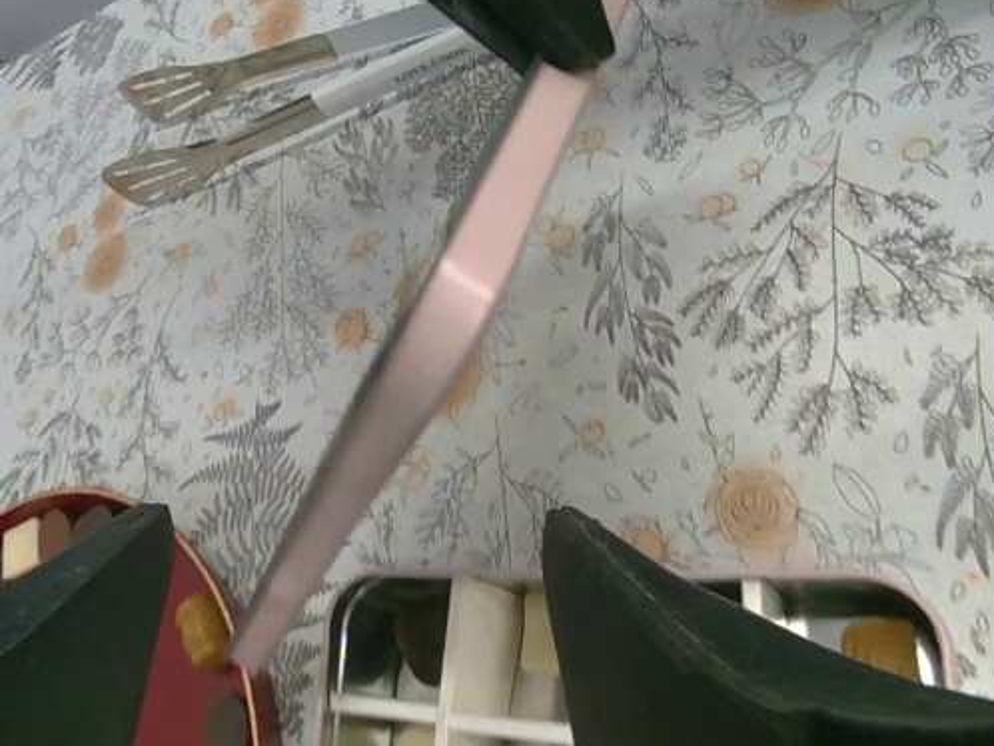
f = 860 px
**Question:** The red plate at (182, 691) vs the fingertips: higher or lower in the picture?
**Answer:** lower

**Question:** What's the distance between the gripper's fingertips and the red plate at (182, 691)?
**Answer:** 26.7 cm

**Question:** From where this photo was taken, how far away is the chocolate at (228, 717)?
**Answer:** 34.2 cm

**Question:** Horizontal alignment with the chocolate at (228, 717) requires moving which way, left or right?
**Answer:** left

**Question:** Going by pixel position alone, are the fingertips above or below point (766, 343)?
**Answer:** below

